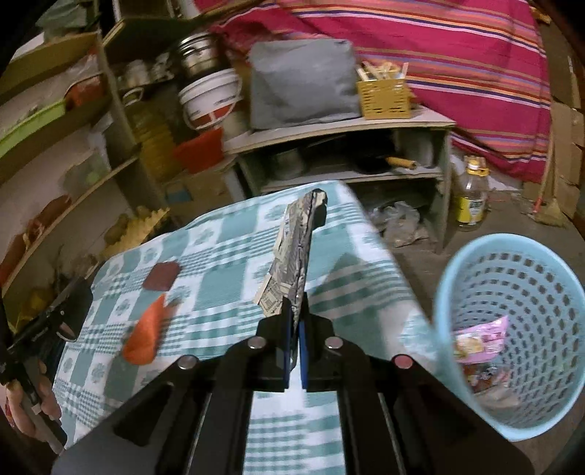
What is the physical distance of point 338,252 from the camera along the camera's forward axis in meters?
0.298

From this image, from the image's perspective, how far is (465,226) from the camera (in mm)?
841

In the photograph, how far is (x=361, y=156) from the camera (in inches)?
29.07

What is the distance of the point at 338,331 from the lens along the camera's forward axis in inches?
8.33

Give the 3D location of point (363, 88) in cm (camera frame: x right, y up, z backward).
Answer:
(21.5, 46.7, -55.8)

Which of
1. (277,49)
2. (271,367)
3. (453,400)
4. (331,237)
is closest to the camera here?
(453,400)

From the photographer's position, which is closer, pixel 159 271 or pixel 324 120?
pixel 159 271

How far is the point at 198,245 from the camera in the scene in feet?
1.388

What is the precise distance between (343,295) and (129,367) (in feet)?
1.065

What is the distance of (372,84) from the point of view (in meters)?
0.538

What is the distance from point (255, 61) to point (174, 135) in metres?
0.546

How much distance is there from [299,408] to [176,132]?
1.187m

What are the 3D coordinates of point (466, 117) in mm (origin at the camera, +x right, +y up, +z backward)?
(814, 578, -701)

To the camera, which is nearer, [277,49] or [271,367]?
[271,367]

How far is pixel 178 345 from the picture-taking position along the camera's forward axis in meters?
0.247

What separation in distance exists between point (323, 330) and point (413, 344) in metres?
0.143

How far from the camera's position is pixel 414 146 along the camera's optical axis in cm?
67.3
